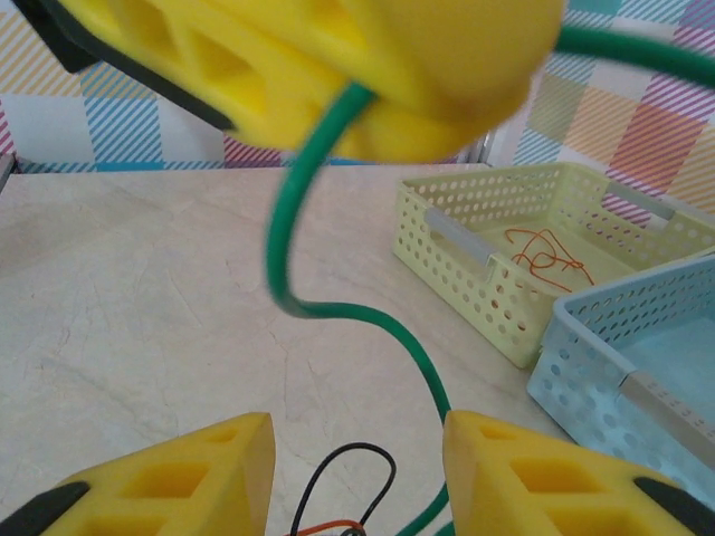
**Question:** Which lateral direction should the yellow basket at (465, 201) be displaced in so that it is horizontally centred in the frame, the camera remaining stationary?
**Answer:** left

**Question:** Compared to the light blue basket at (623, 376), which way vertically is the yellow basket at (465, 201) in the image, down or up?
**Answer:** up

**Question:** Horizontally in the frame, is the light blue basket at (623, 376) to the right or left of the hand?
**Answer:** right

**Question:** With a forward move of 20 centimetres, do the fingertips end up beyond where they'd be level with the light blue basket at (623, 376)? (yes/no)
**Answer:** yes

